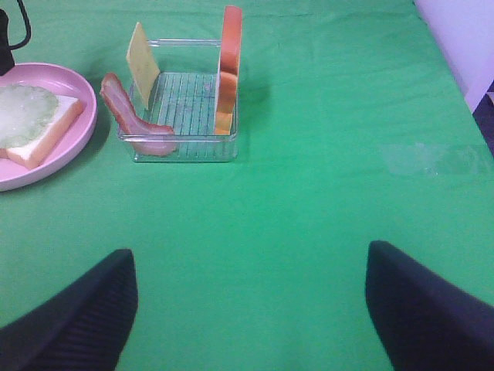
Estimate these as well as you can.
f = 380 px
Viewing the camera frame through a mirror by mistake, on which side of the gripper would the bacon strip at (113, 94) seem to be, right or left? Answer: Right
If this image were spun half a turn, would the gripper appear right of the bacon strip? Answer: No
